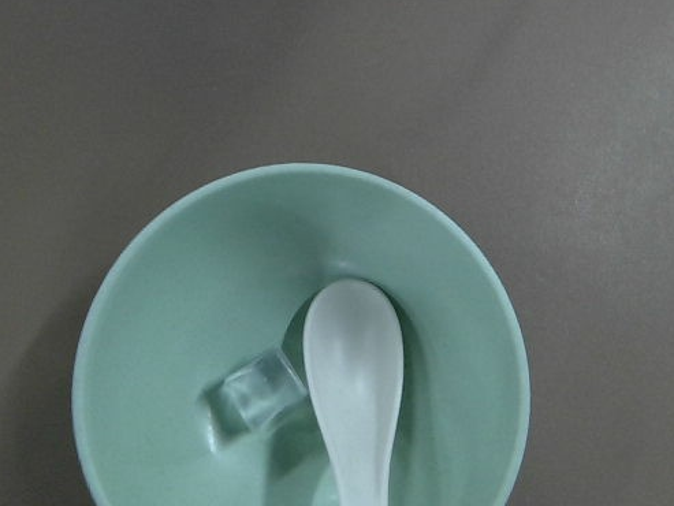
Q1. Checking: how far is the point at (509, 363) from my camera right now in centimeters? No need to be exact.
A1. It's about 19 centimetres away.

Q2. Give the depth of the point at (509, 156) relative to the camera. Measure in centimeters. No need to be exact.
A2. Roughly 26 centimetres from the viewpoint.

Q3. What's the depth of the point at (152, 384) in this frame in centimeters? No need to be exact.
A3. About 21 centimetres.

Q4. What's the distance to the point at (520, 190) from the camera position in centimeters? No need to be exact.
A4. Maybe 26 centimetres.

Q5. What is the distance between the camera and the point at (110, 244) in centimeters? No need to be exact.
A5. About 24 centimetres from the camera.

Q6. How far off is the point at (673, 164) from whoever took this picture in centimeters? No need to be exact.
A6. The camera is 27 centimetres from the point at (673, 164).

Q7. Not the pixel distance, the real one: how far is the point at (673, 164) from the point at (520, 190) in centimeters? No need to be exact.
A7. Just about 7 centimetres.

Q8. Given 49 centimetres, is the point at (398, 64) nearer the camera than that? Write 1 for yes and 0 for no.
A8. 1

